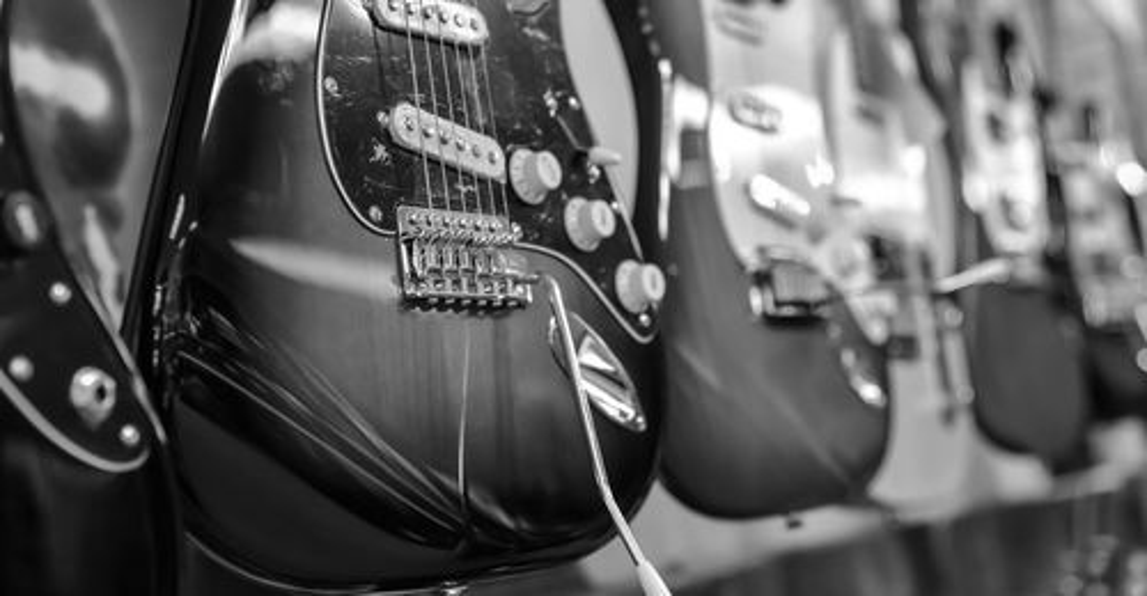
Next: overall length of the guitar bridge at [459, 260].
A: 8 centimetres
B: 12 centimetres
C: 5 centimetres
A: 8 centimetres
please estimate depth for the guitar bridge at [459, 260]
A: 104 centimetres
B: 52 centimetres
A: 104 centimetres
